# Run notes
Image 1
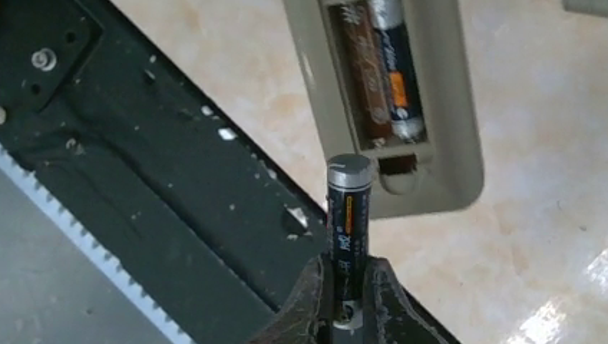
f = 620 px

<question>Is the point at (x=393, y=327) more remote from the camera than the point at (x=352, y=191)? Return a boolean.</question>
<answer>False</answer>
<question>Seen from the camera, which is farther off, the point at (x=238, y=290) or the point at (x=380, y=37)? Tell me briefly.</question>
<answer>The more distant is the point at (x=238, y=290).</answer>
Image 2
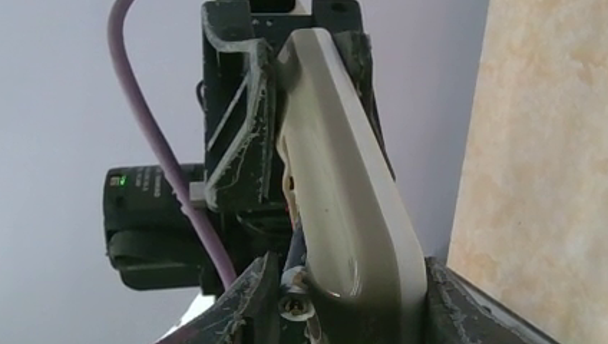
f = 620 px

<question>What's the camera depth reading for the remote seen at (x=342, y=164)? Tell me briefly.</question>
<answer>I'd estimate 14.8 centimetres.</answer>
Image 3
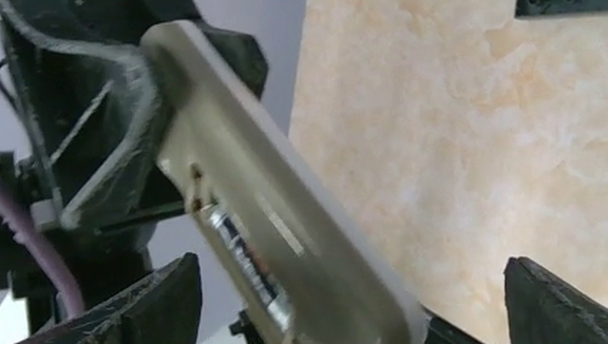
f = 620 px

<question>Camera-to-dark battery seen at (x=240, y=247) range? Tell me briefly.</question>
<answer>About 15.9 centimetres from the camera.</answer>
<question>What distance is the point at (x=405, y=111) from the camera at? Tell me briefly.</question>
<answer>59.1 centimetres, roughly.</answer>
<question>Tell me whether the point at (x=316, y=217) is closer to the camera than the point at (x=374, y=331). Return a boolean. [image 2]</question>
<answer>False</answer>
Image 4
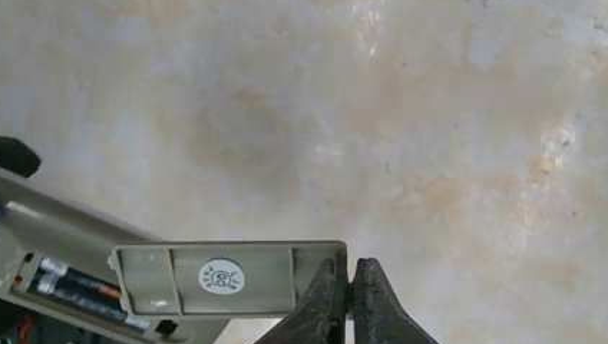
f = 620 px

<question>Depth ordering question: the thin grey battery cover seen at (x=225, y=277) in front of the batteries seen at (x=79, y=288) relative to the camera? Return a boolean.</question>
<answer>True</answer>
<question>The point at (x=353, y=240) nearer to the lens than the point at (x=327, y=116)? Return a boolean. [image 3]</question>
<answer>True</answer>
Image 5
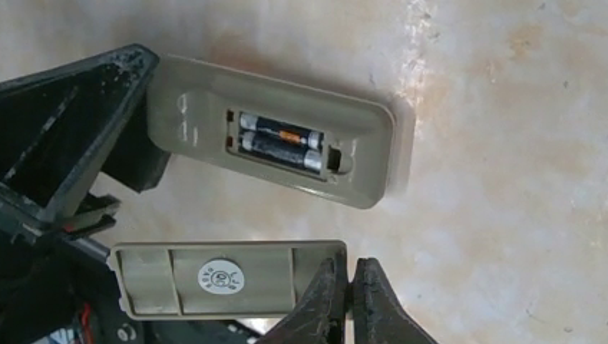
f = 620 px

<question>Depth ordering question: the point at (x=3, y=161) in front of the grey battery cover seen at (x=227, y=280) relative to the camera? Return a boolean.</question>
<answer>False</answer>
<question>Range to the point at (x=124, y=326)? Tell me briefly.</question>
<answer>About 46.9 centimetres from the camera.</answer>
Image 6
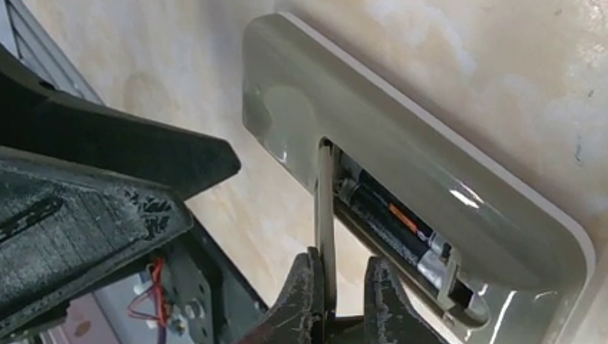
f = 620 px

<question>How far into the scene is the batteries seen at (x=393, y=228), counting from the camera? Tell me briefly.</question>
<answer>The batteries seen at (x=393, y=228) sit about 16.3 centimetres away.</answer>
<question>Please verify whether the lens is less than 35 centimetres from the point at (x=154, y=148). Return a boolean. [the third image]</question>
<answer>True</answer>
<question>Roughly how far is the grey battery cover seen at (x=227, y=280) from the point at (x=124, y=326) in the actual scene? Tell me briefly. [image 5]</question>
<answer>I'd say 34.6 centimetres.</answer>
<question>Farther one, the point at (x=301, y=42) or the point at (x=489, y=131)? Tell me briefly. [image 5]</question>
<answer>The farther one is the point at (x=301, y=42).</answer>
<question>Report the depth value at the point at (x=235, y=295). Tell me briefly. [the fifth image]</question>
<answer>I'd say 15.5 centimetres.</answer>
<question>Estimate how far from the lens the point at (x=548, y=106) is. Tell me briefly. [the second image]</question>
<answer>Roughly 61.0 centimetres.</answer>
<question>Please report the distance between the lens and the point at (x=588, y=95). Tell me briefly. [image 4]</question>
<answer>I'd estimate 23.6 centimetres.</answer>
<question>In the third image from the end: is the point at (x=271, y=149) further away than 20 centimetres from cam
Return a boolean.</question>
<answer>True</answer>
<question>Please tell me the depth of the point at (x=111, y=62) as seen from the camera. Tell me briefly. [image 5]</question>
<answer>It's roughly 27.1 centimetres from the lens.</answer>
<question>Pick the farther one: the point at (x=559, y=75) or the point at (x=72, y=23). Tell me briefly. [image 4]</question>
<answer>Looks like the point at (x=72, y=23).</answer>
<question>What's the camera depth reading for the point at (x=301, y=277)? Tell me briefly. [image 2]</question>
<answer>Roughly 15.0 centimetres from the viewpoint.</answer>
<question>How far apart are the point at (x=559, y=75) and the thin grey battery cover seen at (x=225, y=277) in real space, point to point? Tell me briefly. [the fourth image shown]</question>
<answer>16.4 centimetres</answer>
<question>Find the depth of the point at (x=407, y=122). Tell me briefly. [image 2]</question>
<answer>Looks like 81.2 centimetres.</answer>
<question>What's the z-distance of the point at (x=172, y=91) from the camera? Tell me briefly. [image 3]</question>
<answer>The point at (x=172, y=91) sits about 18.2 centimetres away.</answer>
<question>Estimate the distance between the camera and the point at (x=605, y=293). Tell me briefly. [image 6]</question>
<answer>13.6 centimetres.</answer>
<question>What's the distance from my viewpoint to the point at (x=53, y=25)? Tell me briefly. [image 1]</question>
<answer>About 38.6 centimetres.</answer>
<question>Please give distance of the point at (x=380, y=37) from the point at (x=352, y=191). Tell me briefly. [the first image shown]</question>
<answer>I get 5.6 centimetres.</answer>
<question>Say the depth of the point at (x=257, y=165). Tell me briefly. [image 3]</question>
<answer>I'd estimate 15.3 centimetres.</answer>
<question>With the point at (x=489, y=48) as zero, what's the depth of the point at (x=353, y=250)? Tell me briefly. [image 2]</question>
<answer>Estimated -60.9 centimetres.</answer>
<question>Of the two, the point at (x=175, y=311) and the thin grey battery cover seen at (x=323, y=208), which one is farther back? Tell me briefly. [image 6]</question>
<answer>The point at (x=175, y=311), I'd say.</answer>
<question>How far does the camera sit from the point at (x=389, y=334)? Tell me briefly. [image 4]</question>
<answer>9.4 centimetres, roughly.</answer>
